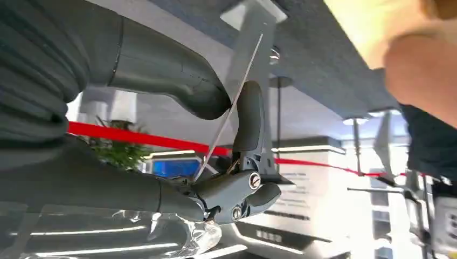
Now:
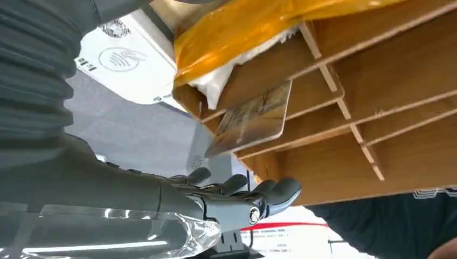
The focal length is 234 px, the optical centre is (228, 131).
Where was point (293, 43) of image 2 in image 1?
out of view
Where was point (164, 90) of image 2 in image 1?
out of view
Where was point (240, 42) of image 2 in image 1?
out of view
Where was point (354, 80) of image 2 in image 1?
out of view
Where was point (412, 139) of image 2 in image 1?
out of view
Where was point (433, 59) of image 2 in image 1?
out of view
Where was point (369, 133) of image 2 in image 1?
out of view
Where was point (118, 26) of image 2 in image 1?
out of view
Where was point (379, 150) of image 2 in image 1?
out of view
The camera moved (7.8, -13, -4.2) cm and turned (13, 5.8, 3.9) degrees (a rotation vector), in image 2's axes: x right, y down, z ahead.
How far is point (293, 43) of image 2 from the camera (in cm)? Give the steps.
Same point in image 1: out of view, so can't triangulate
Estimated depth: about 15.2 cm
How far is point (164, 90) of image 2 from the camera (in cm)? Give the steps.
Same point in image 1: out of view, so can't triangulate
Estimated depth: about 24.3 cm
